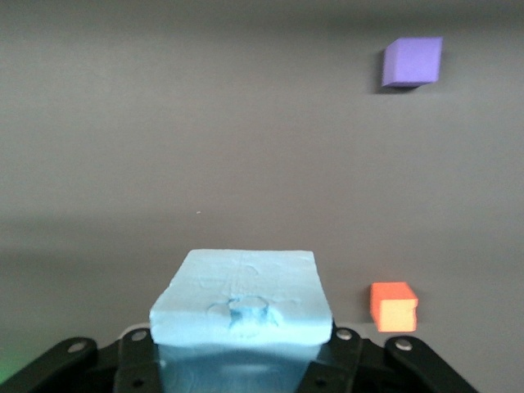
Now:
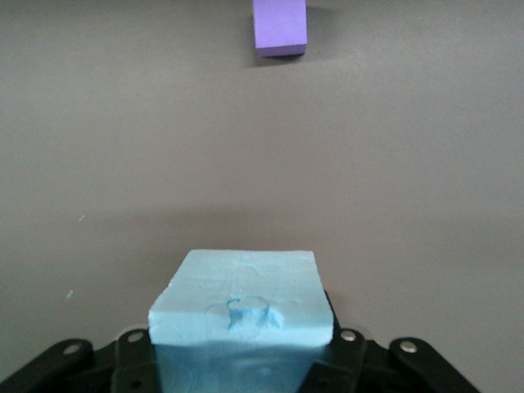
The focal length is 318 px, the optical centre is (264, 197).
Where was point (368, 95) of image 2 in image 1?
[468, 124]
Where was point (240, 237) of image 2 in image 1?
[342, 237]
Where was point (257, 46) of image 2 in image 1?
[395, 80]
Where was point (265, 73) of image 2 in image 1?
[385, 99]
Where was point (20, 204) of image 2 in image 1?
[143, 197]
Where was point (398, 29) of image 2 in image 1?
[501, 72]
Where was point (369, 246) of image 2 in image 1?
[453, 250]
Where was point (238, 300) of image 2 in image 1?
moved
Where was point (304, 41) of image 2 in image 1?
[434, 79]
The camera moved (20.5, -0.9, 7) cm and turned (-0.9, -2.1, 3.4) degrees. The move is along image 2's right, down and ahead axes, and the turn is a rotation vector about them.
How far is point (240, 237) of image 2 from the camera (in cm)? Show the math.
In image 1: (342, 237)
Lens distortion: small
Without the rotation = (342, 237) rotated by (0.9, 2.1, -3.4) degrees = (356, 227)
Parallax in x = 356 - 240 = 116 px
Pixels from centre = 356 - 264 = 92 px
Depth = (focal length * move right - pixels from centre * move ahead) / parallax = (318 * 20.5 - 92 * 7) / 116 = (6519 - 644) / 116 = 5875 / 116 = 50.6 cm
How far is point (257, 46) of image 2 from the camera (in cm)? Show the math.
In image 1: (395, 80)
Lens distortion: small
Without the rotation = (395, 80) rotated by (0.9, 2.1, -3.4) degrees = (402, 64)
Parallax in x = 402 - 257 = 145 px
Pixels from centre = 402 - 264 = 138 px
Depth = (focal length * move right - pixels from centre * move ahead) / parallax = (318 * 20.5 - 138 * 7) / 145 = (6519 - 966) / 145 = 5553 / 145 = 38.3 cm
